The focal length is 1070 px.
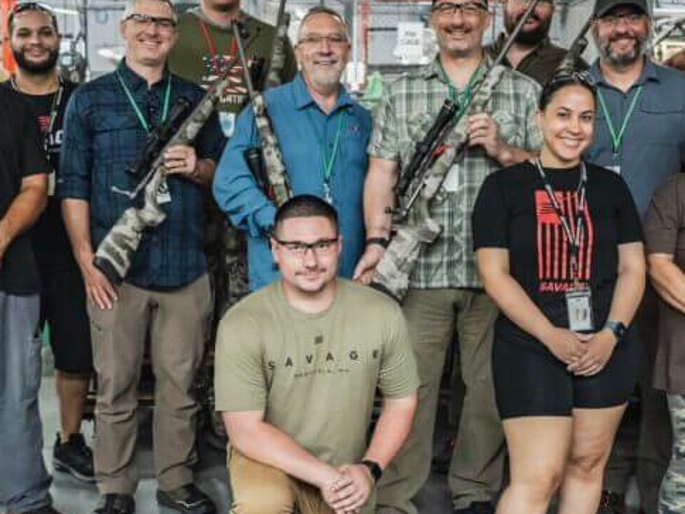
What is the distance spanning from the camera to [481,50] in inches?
153

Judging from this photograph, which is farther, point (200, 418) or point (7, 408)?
point (200, 418)

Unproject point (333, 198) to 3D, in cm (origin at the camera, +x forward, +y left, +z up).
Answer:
(378, 3, 21)

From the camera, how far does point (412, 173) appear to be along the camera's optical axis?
143 inches

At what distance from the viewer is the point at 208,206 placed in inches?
169

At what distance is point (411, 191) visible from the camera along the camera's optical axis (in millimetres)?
3612

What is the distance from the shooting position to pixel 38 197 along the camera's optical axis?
12.4ft

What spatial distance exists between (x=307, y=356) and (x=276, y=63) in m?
1.55

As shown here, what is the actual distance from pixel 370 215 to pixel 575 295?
851mm

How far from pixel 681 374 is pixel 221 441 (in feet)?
7.87

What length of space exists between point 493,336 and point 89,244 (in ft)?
4.96

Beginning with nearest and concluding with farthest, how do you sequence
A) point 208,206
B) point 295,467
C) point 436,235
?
point 295,467 < point 436,235 < point 208,206

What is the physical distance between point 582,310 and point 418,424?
2.99 ft

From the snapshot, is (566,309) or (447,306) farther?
(447,306)

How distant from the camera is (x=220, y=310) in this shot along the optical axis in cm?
479

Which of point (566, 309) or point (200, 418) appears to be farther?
point (200, 418)

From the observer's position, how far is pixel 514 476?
3.11m

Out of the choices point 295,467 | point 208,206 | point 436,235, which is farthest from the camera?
point 208,206

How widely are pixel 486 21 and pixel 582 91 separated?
0.85m

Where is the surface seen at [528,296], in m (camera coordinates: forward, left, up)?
(3.11, -0.55, -0.12)

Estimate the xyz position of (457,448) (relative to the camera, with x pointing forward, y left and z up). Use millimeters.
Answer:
(3943, -427, -702)

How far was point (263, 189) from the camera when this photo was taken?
12.2ft

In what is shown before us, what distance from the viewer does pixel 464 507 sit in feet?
12.8
